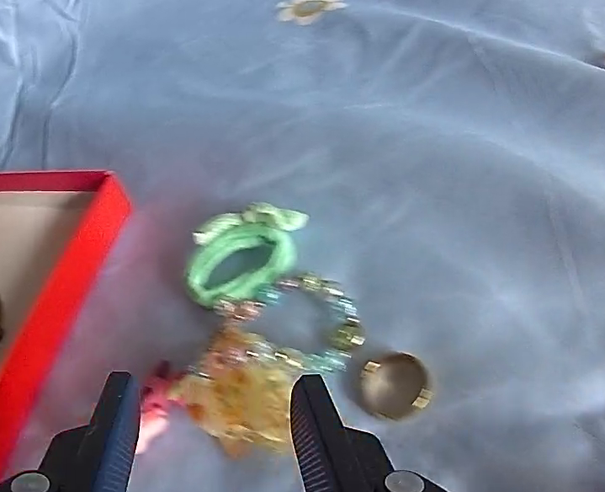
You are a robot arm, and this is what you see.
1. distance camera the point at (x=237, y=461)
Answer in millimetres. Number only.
164
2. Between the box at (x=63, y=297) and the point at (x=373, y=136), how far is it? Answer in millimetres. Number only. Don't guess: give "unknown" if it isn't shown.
155
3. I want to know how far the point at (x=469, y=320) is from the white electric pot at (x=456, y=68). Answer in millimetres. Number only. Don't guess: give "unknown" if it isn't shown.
unknown
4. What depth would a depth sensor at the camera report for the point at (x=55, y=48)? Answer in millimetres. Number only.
394
